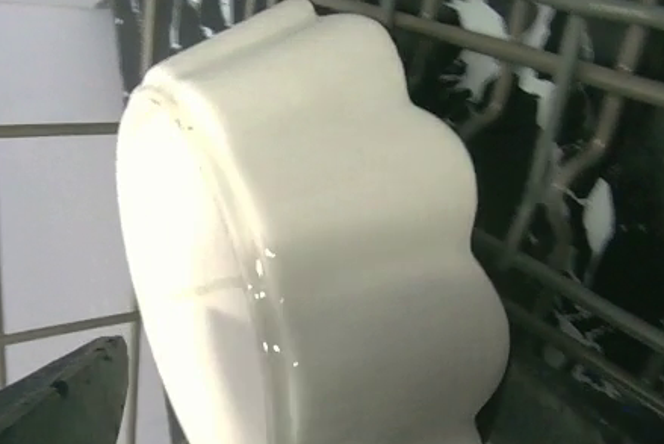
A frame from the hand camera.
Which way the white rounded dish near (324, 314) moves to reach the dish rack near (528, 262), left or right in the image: right.
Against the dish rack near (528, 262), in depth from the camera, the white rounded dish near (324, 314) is closer.
